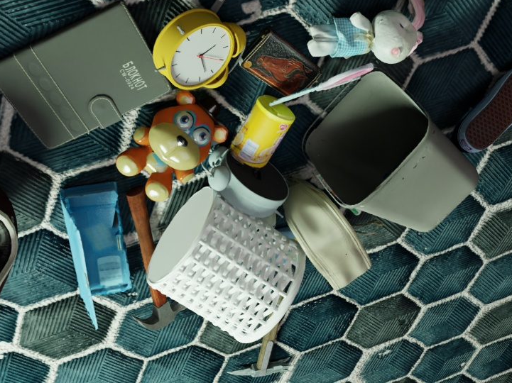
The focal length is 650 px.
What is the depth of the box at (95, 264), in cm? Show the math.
Edges: (74, 187), (97, 328)
Real size parallel to the image plane ≈ 23.4 cm
Apparent size = √((97 - 74)² + (328 - 187)²) = 143 px
Depth = focal length × real size / apparent size = 650 × 23.4 / 143 = 106.4 cm
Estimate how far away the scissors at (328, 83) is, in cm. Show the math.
Edges: (269, 103), (374, 68)
Real size parallel to the image plane ≈ 17.3 cm
Apparent size = √((374 - 269)² + (103 - 68)²) = 111 px
Depth = focal length × real size / apparent size = 650 × 17.3 / 111 = 101.3 cm
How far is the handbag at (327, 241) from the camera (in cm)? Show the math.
Edges: (288, 182), (356, 278)
Real size parallel to the image plane ≈ 20.5 cm
Apparent size = √((356 - 288)² + (278 - 182)²) = 118 px
Depth = focal length × real size / apparent size = 650 × 20.5 / 118 = 112.9 cm
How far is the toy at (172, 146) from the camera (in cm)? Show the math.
Edges: (119, 171), (194, 97)
Real size parallel to the image plane ≈ 16.1 cm
Apparent size = √((194 - 119)² + (171 - 97)²) = 105 px
Depth = focal length × real size / apparent size = 650 × 16.1 / 105 = 99.7 cm
